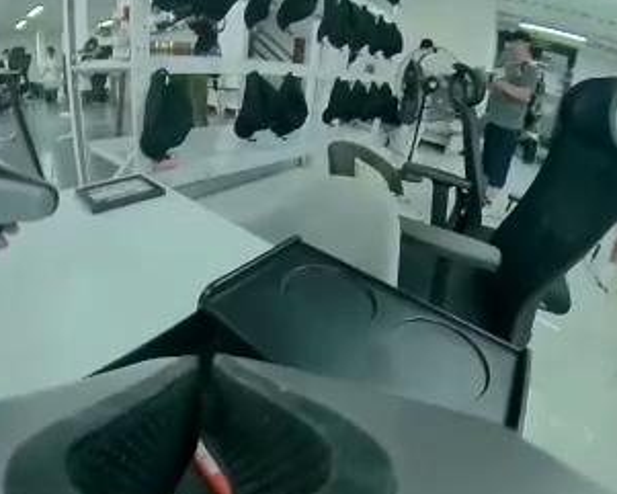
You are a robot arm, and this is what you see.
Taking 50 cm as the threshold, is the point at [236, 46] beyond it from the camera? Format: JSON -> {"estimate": true}
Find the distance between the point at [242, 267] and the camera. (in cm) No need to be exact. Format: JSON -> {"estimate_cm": 27}
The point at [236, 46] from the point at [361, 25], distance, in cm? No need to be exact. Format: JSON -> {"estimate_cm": 84}
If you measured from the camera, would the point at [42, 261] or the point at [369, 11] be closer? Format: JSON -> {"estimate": "point at [42, 261]"}
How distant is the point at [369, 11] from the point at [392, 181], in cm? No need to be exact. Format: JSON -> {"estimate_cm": 94}
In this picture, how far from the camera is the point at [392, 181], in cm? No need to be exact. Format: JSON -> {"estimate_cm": 169}
